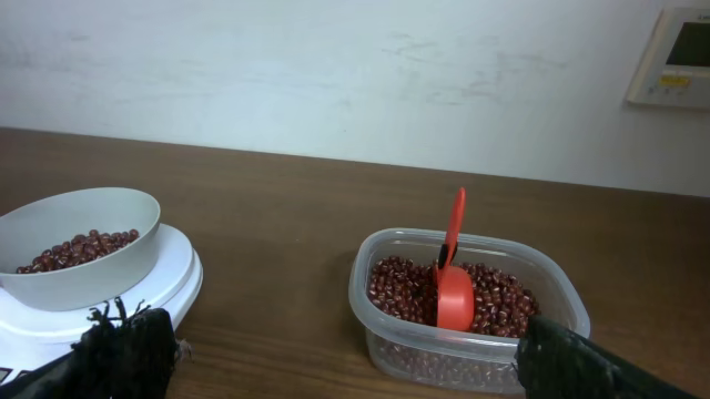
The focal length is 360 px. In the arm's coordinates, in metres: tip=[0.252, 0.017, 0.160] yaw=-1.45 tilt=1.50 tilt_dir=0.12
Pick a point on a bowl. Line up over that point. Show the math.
Bowl: pixel (78, 246)
Spot straight below the gripper: below the image
Gap right in the image: about -0.230 m
Gap up in the image: about 0.177 m
Image right, in the arm's axes = (cos(yaw), sin(yaw)) = (cos(-1.45), sin(-1.45)) = (0.121, -0.993)
Image up, in the arm's axes = (-sin(yaw), cos(yaw)) = (0.993, 0.121)
Move = gap right * image right + gap up * image up = -0.230 * (0.121, -0.993) + 0.177 * (0.993, 0.121) = (0.148, 0.250) m
Target = tip + move = (0.252, 0.017) + (0.148, 0.250) = (0.400, 0.267) m
Distance to move = sqrt(0.148^2 + 0.250^2) = 0.291 m
Already lined up (within 0.02 m)? 0.291 >= 0.02, so no
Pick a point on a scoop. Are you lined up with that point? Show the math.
Scoop: pixel (454, 290)
Spot straight below the gripper: below the image
Gap right in the image: about 0.079 m
Gap up in the image: about 0.135 m
Image right, in the arm's axes = (cos(yaw), sin(yaw)) = (cos(-1.45), sin(-1.45)) = (0.121, -0.993)
Image up, in the arm's axes = (-sin(yaw), cos(yaw)) = (0.993, 0.121)
Move = gap right * image right + gap up * image up = 0.079 * (0.121, -0.993) + 0.135 * (0.993, 0.121) = (0.144, -0.062) m
Target = tip + move = (0.252, 0.017) + (0.144, -0.062) = (0.396, -0.045) m
Distance to move = sqrt(0.144^2 + (-0.062)^2) = 0.157 m
Lined up (within 0.02 m)? 0.157 >= 0.02, so no
